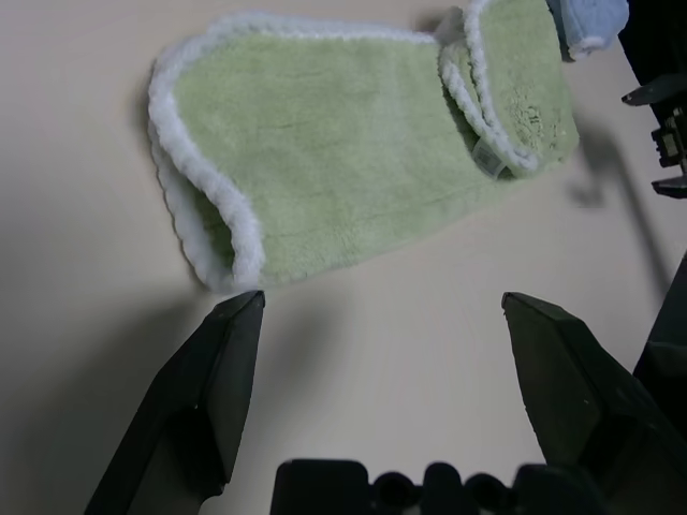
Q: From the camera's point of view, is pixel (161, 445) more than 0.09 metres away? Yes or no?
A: no
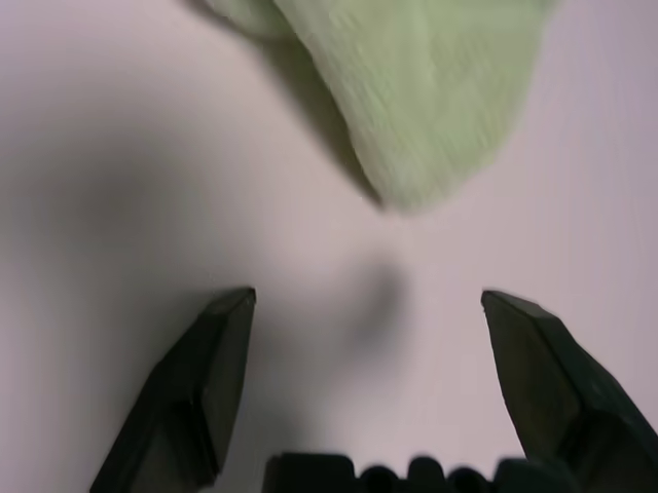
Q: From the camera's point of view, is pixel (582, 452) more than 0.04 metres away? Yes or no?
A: yes
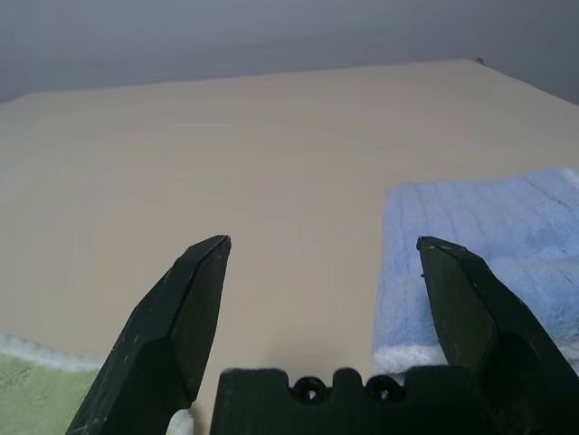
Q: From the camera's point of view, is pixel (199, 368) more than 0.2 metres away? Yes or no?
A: no
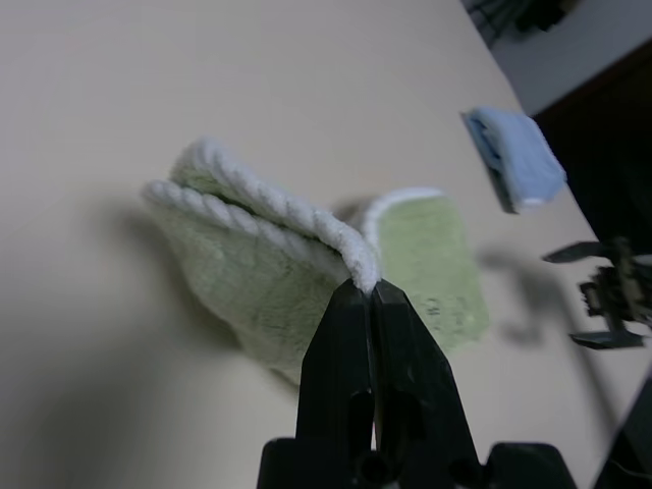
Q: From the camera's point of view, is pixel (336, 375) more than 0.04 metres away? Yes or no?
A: yes
